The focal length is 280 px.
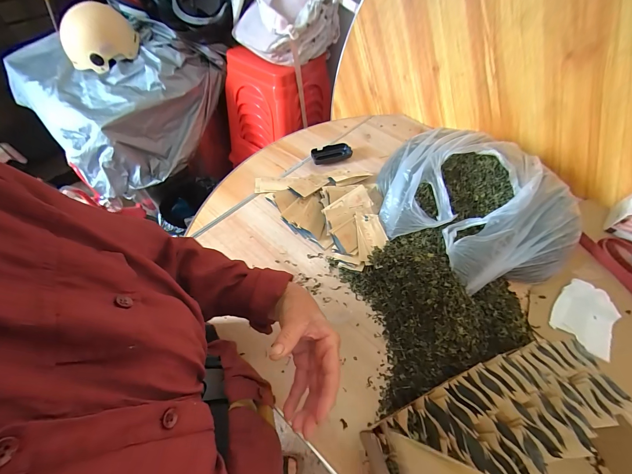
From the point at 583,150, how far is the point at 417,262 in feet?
1.871

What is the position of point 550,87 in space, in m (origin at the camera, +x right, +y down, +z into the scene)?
(0.567, -0.363, 0.670)

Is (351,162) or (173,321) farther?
(351,162)

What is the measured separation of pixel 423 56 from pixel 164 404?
93.9cm

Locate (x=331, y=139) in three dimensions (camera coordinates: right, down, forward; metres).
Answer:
(0.045, -0.288, 0.819)

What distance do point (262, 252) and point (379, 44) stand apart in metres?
0.743

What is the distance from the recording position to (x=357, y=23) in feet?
2.733

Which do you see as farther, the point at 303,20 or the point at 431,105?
the point at 303,20

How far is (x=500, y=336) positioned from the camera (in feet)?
1.565

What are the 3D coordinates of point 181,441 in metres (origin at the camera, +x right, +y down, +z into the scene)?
(-0.092, 0.141, 0.190)

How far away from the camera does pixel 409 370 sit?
17.18 inches

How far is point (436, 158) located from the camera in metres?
0.581

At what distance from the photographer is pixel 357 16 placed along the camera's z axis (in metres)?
0.839

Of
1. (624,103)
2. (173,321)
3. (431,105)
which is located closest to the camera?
(173,321)

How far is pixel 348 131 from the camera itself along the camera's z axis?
33.70 inches

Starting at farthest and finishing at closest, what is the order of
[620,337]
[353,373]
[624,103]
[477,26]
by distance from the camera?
[477,26] → [624,103] → [620,337] → [353,373]

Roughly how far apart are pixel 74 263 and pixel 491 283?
1.967 feet

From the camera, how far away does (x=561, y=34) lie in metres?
0.617

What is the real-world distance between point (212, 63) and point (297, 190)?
839 millimetres

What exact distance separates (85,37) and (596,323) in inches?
62.26

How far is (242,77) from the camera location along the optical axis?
1.046m

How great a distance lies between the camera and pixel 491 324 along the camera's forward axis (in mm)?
497

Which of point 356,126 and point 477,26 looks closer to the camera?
point 477,26
